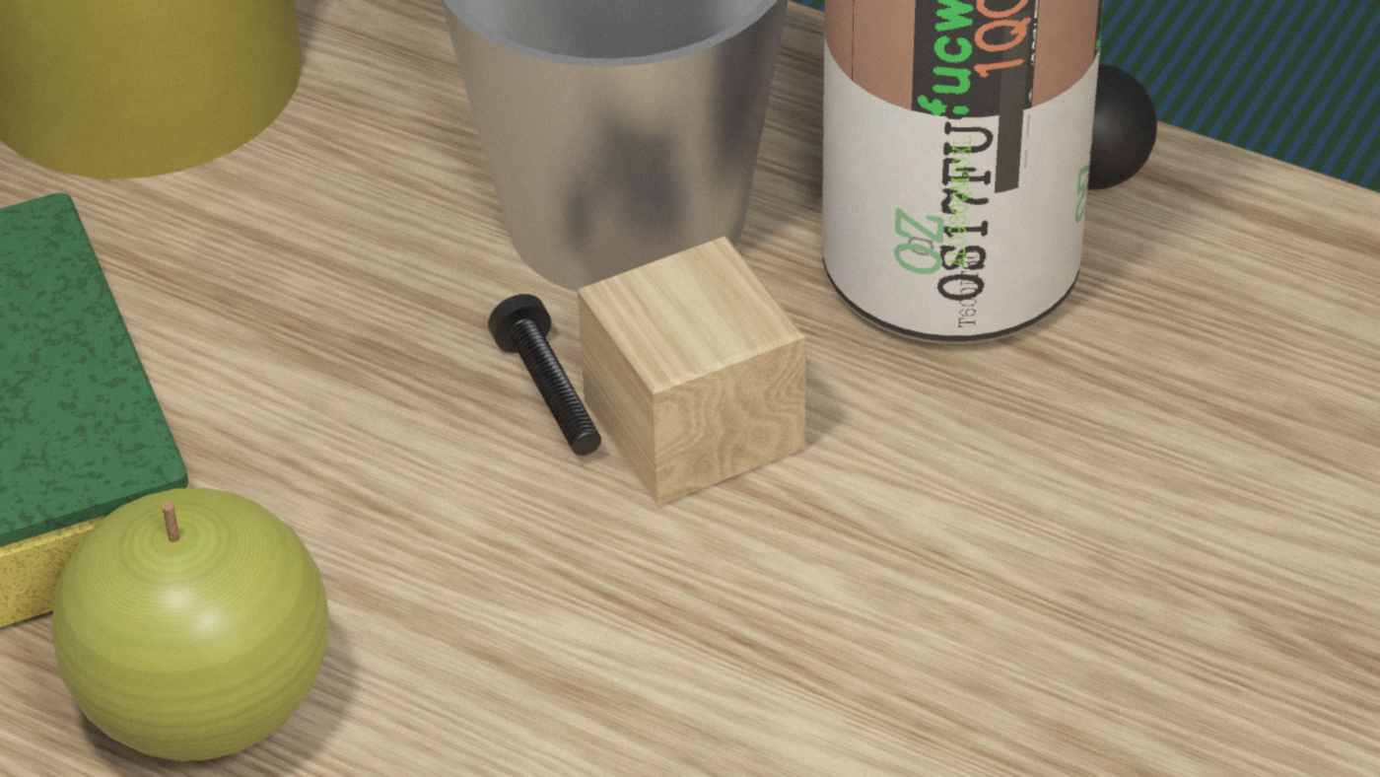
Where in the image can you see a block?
(693, 369)

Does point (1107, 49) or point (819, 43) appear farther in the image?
point (1107, 49)

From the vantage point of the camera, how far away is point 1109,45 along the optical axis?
2.278 metres

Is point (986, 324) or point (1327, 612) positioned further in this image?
point (986, 324)

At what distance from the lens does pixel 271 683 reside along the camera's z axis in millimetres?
691

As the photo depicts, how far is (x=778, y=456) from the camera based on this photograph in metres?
0.778

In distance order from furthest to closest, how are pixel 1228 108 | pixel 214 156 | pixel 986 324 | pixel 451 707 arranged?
pixel 1228 108, pixel 214 156, pixel 986 324, pixel 451 707

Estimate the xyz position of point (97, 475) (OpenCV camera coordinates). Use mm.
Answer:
(-136, 20, 736)

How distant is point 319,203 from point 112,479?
0.454 feet

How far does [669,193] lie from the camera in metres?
0.791

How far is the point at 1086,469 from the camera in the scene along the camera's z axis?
2.544ft

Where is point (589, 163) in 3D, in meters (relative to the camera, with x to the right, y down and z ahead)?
(-0.024, -0.055, 0.779)

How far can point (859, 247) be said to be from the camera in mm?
793

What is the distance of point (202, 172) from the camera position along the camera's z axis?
85.9 cm

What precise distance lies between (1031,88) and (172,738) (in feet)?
0.805

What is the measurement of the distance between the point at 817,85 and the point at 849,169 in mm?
104

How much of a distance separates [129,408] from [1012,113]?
0.712 feet

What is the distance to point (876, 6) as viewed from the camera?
2.417 ft
